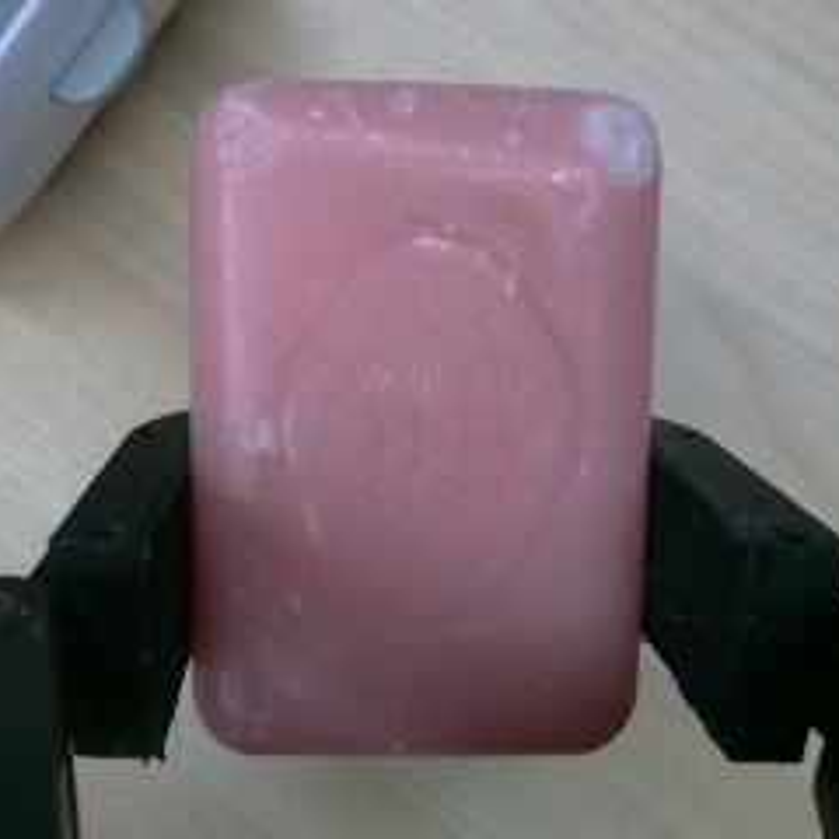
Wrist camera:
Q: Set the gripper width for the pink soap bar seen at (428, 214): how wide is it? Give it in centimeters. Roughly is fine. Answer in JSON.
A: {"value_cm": 5}
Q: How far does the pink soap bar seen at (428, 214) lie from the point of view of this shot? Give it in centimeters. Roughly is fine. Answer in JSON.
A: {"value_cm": 8}
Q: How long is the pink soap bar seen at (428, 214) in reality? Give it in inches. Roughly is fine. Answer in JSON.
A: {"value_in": 3}
